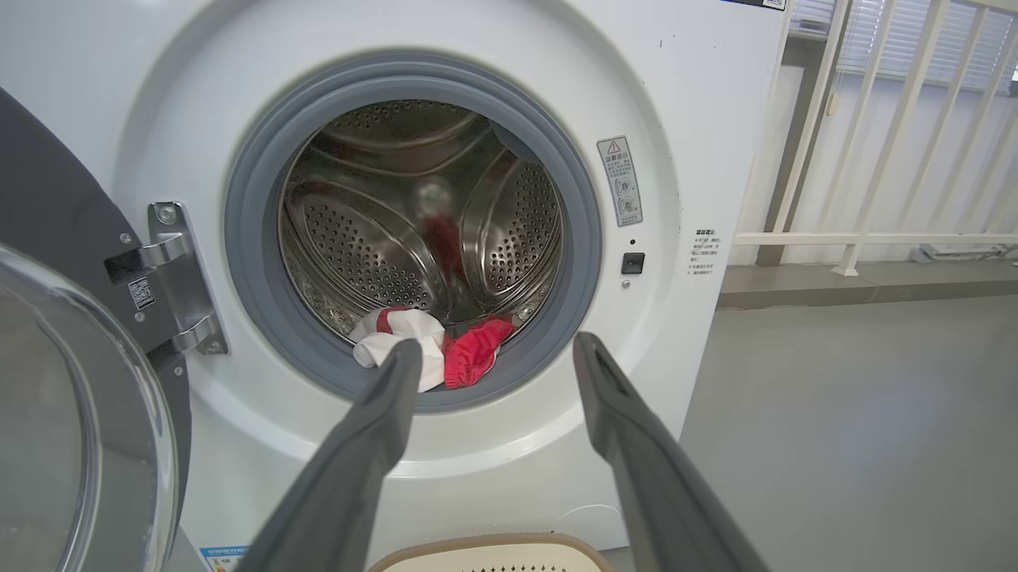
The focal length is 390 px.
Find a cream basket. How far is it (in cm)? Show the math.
Pixel: (493, 552)
Edges: (397, 552), (597, 552)
Apparent size = 597 - 397 = 200 px
Real size ≈ 21.5 cm
Depth = focal length × real size / apparent size = 390 × 21.5 / 200 = 41.9 cm
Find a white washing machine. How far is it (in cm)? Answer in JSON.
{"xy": [716, 143], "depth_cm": 32.0}
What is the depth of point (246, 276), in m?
0.313
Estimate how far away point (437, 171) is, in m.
0.616
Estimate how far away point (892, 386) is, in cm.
89.4
